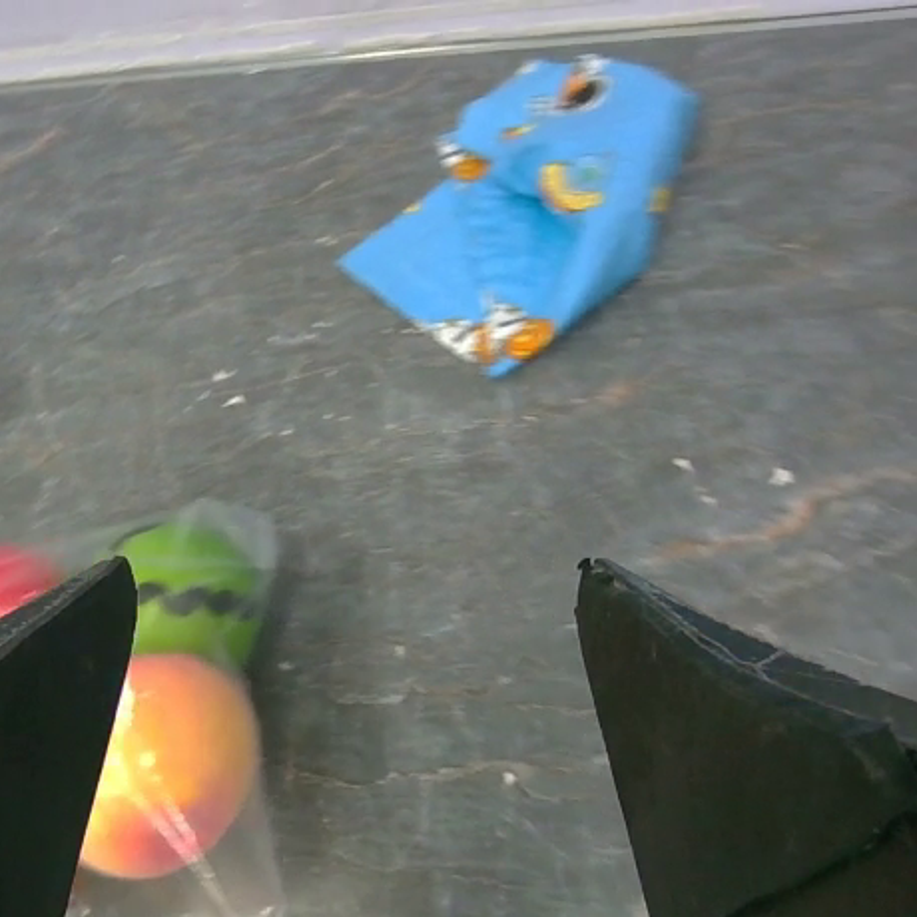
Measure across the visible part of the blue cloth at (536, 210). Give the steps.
Real size ≈ 22.4 cm
Edges: (437, 333), (651, 70)
Size in pixels = √((651 - 437)² + (333 - 70)²) = 339 px
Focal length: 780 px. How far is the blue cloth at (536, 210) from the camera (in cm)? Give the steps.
Depth = focal length · real size / size in pixels = 780 · 22.4 / 339 = 51.5 cm
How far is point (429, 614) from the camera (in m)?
0.397
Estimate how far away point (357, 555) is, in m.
0.422
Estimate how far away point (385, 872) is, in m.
0.342
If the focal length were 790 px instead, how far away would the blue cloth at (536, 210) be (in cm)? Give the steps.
Depth = focal length · real size / size in pixels = 790 · 22.4 / 339 = 52.2 cm
